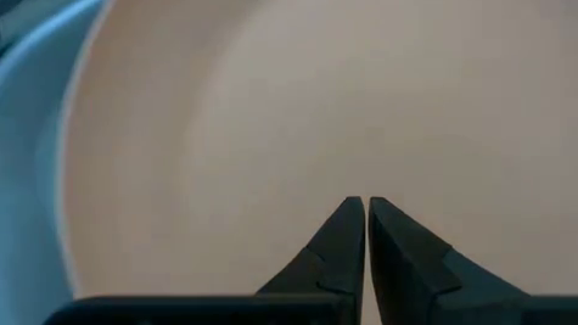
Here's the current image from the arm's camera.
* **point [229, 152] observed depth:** 0.19 metres.
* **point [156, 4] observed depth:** 0.20 metres.
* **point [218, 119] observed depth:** 0.20 metres.
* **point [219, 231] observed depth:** 0.19 metres.
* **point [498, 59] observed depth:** 0.17 metres.
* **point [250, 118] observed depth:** 0.20 metres.
